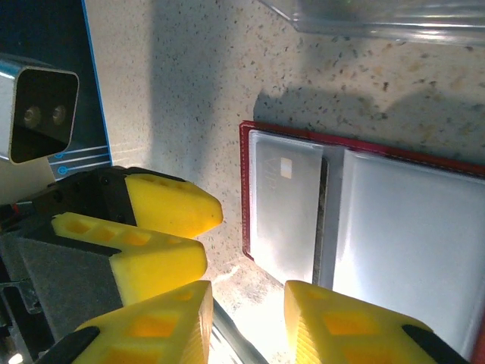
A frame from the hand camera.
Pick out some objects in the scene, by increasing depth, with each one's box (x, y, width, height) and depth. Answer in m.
1. clear plastic container: [261, 0, 224, 46]; 0.094 m
2. dark blue board: [0, 0, 111, 178]; 0.539 m

